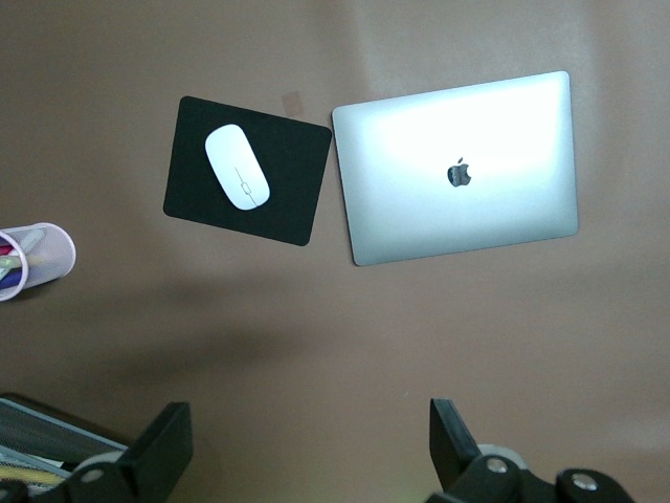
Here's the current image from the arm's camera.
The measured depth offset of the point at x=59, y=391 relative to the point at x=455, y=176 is 8.3 centimeters.
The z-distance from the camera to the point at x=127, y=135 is 54.3 centimeters.
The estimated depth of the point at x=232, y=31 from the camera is 51.6 centimeters.
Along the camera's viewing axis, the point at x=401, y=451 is 60.6 centimeters out.
